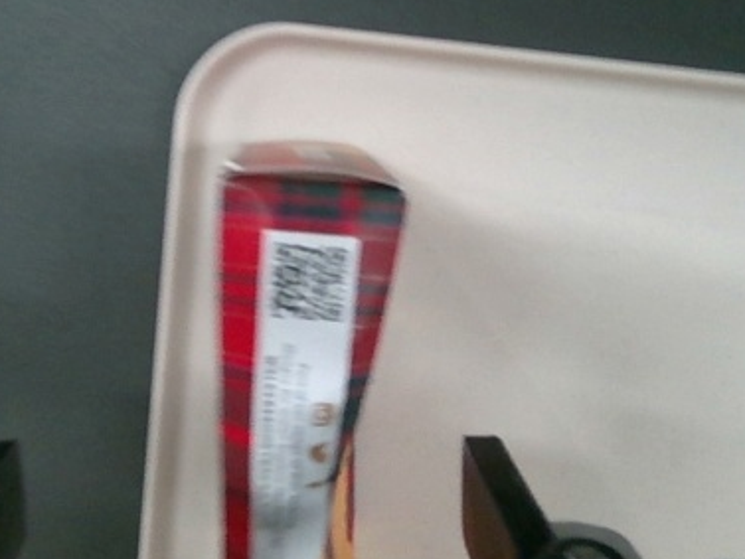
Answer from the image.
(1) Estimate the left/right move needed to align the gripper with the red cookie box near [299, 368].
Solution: Roughly 1.3 centimetres right.
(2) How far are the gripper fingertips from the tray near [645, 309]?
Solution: 16.7 centimetres in a straight line.
